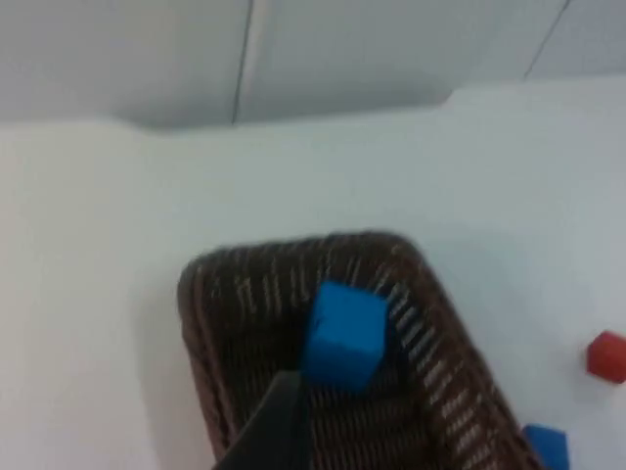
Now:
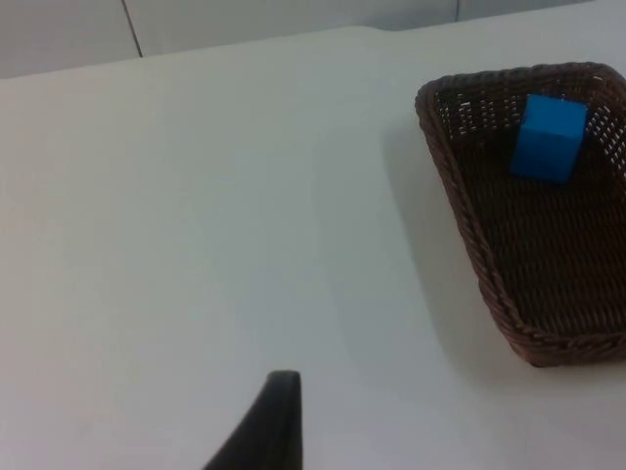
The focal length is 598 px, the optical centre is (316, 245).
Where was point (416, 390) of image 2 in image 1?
out of view
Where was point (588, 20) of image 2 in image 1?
[377, 142]
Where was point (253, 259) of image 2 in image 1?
out of view
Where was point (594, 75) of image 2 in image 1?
[391, 249]
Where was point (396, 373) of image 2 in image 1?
out of view
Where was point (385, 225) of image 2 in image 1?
[132, 467]
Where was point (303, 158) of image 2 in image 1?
[12, 346]
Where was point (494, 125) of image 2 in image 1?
[279, 306]
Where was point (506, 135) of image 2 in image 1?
[293, 315]
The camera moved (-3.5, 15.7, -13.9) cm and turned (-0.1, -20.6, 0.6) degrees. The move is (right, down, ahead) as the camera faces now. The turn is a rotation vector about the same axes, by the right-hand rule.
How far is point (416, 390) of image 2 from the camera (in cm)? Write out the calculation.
Match in image 1: out of view, so can't triangulate
Depth by eye ≈ 43.2 cm
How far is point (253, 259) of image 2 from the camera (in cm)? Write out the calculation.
Match in image 1: out of view, so can't triangulate
Depth by eye ≈ 51.9 cm
